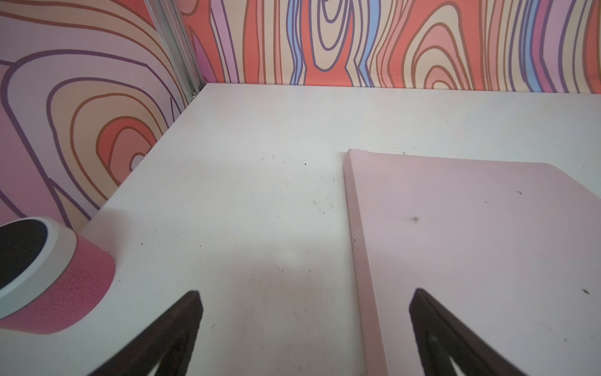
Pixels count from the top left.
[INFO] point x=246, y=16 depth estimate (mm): 360
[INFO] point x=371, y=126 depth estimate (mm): 301
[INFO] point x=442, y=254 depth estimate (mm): 169
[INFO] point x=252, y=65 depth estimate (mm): 412
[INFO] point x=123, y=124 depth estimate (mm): 306
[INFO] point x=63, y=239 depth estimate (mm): 144
